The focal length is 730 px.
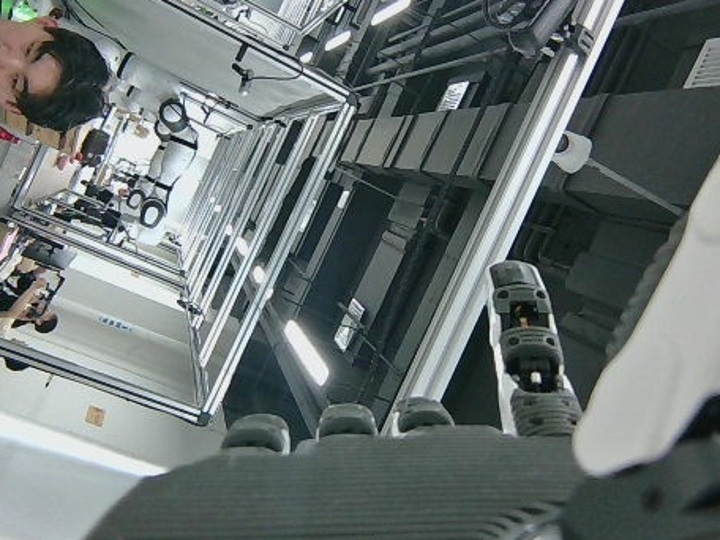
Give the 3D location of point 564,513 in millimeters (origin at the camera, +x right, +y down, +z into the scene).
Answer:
(23, 27, 83)

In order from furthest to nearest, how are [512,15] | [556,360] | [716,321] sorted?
[512,15] > [556,360] > [716,321]

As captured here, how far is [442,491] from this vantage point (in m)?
0.097

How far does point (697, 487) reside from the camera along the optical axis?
73mm

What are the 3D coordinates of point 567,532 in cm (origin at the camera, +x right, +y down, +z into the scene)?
(2.3, 2.9, 8.1)

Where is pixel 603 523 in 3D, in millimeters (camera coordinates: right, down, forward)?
(26, 27, 78)

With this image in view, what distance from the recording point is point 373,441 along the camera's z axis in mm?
113

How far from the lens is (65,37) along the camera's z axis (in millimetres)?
1427

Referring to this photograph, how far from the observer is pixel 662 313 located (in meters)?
0.085

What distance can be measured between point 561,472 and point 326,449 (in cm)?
3.3

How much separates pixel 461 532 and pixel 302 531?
1.9 centimetres

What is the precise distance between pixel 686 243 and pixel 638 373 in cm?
1.6

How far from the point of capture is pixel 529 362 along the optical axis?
0.683 feet

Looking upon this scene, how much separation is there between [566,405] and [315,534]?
0.119 meters

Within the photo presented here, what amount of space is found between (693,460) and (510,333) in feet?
0.458

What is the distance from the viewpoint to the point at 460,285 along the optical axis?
2.218 ft

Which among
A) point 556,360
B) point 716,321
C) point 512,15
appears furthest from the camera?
point 512,15

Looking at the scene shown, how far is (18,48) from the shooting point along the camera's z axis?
1376mm

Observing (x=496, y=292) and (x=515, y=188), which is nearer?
(x=496, y=292)

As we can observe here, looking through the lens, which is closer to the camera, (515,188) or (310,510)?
(310,510)

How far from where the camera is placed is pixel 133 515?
0.091 meters
